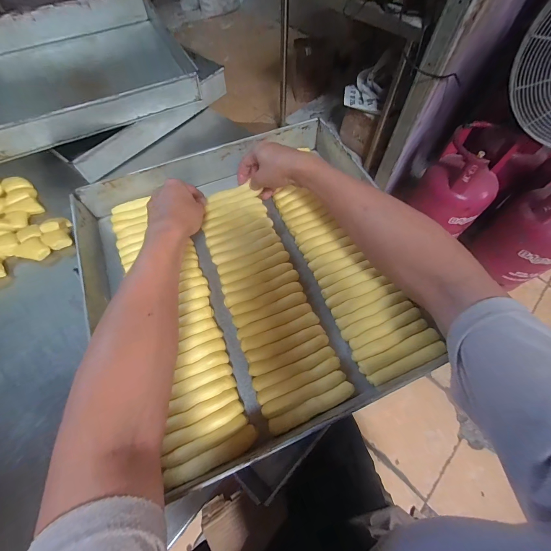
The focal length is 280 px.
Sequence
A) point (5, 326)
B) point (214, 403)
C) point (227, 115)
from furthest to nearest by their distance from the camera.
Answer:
1. point (227, 115)
2. point (5, 326)
3. point (214, 403)

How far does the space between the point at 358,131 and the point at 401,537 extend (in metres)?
1.678

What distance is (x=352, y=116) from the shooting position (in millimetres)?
1511

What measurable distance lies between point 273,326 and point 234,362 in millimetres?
66

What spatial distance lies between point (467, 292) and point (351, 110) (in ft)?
5.114

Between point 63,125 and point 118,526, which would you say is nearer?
point 118,526

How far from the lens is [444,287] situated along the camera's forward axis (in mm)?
260

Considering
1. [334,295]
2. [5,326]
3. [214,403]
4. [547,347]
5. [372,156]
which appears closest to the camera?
[547,347]

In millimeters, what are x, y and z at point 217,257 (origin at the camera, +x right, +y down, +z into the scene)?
(-84, -26, 399)

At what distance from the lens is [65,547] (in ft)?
0.473

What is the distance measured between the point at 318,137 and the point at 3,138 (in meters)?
0.543

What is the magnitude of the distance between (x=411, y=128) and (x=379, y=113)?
0.232 metres

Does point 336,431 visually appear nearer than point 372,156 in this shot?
Yes

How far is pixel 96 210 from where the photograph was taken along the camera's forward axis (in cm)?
44.0

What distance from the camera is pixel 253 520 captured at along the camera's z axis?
53.9cm

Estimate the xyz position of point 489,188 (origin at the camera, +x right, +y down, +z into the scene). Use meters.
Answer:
(0.860, -0.351, 1.108)

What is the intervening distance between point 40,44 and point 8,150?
39.0cm

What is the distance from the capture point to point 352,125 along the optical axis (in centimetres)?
154.8

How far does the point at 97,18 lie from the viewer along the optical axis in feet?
2.244

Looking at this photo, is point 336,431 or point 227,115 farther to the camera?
point 227,115

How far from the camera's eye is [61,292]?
0.469 meters

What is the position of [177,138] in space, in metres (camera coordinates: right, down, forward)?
(-0.229, -0.321, 0.647)

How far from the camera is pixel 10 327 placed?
43.3 centimetres
